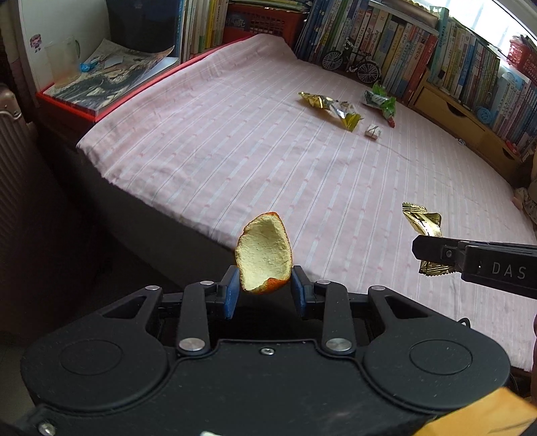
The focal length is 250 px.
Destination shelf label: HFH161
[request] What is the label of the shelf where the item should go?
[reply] The item should go to the shelf labelled HFH161.
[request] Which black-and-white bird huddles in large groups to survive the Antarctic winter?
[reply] The emperor penguin
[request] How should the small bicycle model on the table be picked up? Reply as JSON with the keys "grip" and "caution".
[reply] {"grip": "hold it gently by the frame", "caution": "avoid bending the thin wheels"}
[request] The orange peel at (x=263, y=252) width? Use a full sentence.
[reply] The orange peel at (x=263, y=252) is roughly 3.8 centimeters across.
[request] depth of the orange peel at (x=263, y=252)
Use a full sentence.
[reply] The camera depth at the orange peel at (x=263, y=252) is 16.6 centimeters.
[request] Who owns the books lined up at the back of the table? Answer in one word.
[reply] Unknown
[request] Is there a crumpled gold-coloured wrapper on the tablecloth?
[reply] Yes, there is.
